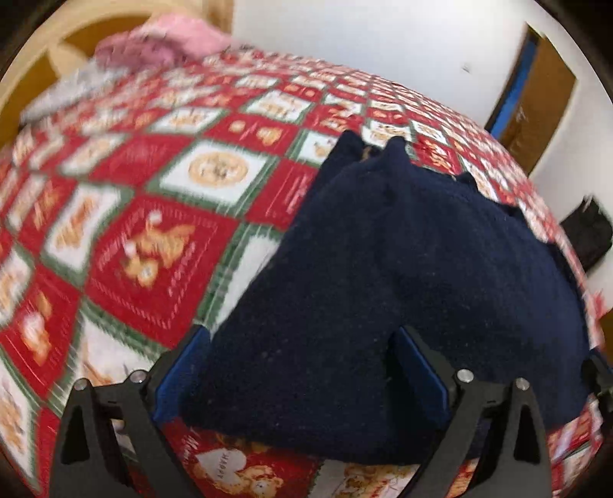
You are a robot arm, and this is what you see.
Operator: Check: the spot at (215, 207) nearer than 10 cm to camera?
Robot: no
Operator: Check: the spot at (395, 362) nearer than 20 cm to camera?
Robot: yes
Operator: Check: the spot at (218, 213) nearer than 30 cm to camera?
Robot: yes
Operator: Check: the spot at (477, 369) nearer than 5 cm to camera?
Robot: no
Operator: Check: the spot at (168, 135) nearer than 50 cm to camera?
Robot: yes
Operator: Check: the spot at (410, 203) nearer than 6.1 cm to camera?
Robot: no
